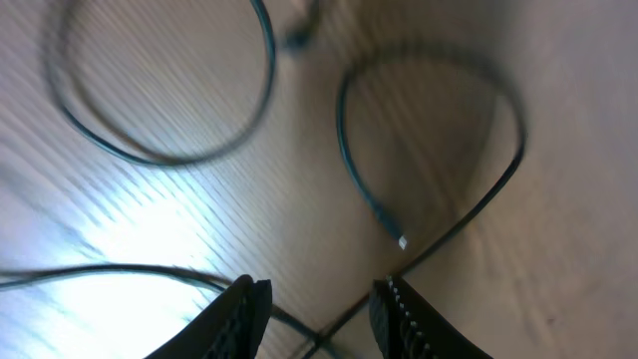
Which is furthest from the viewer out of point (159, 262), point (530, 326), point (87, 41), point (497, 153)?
point (530, 326)

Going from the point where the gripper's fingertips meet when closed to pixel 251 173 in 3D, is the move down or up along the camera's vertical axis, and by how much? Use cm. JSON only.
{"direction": "up", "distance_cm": 3.8}

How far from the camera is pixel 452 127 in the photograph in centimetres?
23.1

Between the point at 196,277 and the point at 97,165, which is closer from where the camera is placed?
the point at 97,165

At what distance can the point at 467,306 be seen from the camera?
0.875 ft

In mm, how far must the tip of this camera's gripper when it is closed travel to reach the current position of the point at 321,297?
151

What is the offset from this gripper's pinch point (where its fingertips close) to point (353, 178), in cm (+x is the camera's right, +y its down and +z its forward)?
(2.3, -3.5, 12.8)

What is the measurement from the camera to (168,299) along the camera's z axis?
21.4cm

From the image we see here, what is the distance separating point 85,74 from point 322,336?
23.1 cm

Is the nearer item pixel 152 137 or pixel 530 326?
pixel 152 137

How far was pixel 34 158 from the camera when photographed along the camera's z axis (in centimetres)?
18.1

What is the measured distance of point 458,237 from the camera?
0.251m

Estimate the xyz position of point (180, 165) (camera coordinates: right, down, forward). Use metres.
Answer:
(-0.086, -0.009, 0.198)

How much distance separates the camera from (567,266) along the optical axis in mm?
280

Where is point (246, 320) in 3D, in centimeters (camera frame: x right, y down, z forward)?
(-2.0, 3.8, 8.8)

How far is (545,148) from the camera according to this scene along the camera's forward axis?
25.1cm

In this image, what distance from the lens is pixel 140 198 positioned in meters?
0.198

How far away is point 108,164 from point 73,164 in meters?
0.018

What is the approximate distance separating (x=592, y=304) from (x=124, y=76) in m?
0.418

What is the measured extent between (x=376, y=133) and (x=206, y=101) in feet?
0.362

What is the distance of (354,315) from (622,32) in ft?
0.975

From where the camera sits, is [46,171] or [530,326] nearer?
[46,171]

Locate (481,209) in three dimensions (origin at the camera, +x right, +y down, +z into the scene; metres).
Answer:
(0.125, 0.023, 0.250)

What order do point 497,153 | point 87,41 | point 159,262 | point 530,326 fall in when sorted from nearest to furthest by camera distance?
point 87,41
point 159,262
point 497,153
point 530,326

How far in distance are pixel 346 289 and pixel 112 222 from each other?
16.3 cm

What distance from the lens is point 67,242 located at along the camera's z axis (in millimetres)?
194

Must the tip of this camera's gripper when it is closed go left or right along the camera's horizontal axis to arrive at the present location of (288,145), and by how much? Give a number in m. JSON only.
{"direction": "left", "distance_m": 0.020}
